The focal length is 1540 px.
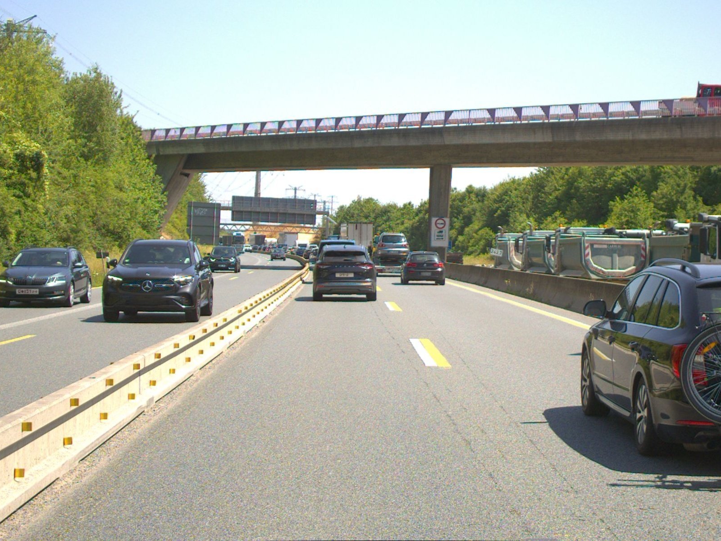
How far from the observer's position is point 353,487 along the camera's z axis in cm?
981

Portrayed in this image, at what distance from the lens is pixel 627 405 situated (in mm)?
12835

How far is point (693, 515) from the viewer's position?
8984mm

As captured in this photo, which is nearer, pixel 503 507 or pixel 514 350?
pixel 503 507

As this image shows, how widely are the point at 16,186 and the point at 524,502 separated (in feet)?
155

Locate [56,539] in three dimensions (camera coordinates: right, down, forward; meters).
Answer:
(-1.58, 1.39, 8.05)

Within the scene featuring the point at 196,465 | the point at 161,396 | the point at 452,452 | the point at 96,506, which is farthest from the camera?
the point at 161,396

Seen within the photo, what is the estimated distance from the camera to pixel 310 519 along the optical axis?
8.66 meters

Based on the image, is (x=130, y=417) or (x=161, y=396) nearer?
(x=130, y=417)

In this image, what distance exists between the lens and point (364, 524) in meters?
8.58

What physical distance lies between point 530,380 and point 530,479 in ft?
25.5

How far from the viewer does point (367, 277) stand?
4320cm

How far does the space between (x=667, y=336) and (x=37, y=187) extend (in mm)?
50336

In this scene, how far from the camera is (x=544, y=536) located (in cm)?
825

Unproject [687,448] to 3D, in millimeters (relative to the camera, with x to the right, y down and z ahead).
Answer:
(2078, 1124, 9785)

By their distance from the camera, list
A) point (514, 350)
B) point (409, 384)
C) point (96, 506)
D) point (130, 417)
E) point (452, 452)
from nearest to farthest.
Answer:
point (96, 506)
point (452, 452)
point (130, 417)
point (409, 384)
point (514, 350)

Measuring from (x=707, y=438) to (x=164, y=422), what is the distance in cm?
524

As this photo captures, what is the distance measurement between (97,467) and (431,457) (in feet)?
7.93

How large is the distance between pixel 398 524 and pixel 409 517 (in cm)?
21

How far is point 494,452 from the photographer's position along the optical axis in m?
11.6

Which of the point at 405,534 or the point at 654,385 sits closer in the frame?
the point at 405,534

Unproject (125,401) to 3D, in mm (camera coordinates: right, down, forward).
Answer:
(-1877, 1039, 12377)

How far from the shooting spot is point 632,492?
978cm
